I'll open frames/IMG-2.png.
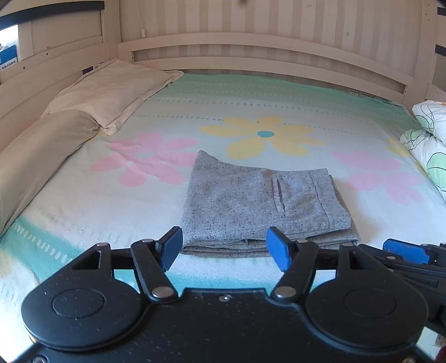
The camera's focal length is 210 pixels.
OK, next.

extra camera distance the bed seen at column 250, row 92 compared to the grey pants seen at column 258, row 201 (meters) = 0.519
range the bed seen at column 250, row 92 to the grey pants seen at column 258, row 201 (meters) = 0.685
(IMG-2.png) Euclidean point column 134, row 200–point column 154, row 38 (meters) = 1.089
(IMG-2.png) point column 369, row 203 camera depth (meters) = 0.395
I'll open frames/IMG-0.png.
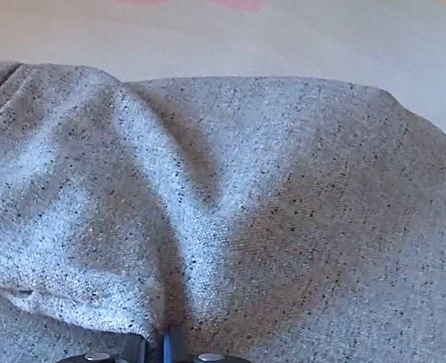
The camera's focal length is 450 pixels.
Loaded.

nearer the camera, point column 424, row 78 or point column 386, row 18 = point column 424, row 78
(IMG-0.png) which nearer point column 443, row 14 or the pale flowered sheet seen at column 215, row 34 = pale flowered sheet seen at column 215, row 34
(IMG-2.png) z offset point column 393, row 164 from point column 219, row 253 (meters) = 0.194
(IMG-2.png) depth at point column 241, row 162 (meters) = 0.498
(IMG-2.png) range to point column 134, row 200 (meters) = 0.402
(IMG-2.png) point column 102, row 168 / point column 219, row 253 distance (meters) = 0.383
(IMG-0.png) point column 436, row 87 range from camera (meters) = 0.390
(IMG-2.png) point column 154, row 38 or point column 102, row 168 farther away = point column 154, row 38
